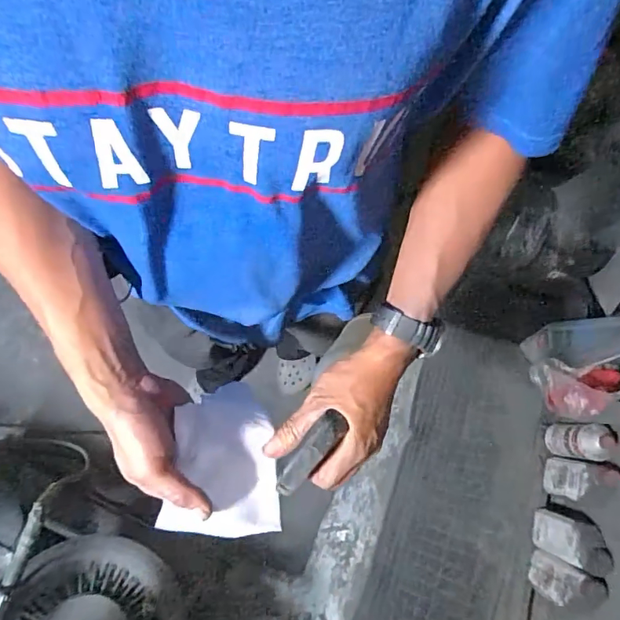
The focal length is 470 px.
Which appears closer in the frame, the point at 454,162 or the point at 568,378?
the point at 454,162

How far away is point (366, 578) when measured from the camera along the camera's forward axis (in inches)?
47.19

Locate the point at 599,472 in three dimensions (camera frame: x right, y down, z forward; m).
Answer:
(0.633, 0.355, 1.031)

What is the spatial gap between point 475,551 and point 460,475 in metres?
0.179

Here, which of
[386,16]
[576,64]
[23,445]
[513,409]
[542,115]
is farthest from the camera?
[513,409]

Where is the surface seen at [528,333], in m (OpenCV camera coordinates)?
(0.539, 0.057, 1.162)

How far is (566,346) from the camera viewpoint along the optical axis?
41.77 inches

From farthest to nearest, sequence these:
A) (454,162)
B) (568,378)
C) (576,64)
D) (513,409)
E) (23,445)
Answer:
(513,409), (23,445), (568,378), (454,162), (576,64)

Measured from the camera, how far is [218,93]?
0.739 feet

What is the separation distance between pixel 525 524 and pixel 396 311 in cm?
104.2

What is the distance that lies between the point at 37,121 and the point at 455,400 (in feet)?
4.055

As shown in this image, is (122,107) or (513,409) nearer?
(122,107)

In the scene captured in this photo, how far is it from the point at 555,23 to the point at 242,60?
0.165 metres

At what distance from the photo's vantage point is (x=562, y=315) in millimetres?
1089

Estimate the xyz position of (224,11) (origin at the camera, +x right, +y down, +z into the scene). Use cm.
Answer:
(-3.4, -11.9, 18.8)

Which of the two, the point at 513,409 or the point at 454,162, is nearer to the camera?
the point at 454,162

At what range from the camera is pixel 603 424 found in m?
1.057

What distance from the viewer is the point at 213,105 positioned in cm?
23.3

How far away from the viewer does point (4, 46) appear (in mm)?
202

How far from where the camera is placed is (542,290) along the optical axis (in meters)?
1.146

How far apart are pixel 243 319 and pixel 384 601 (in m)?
1.037

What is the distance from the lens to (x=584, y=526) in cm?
101.6

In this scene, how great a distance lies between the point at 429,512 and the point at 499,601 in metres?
0.251
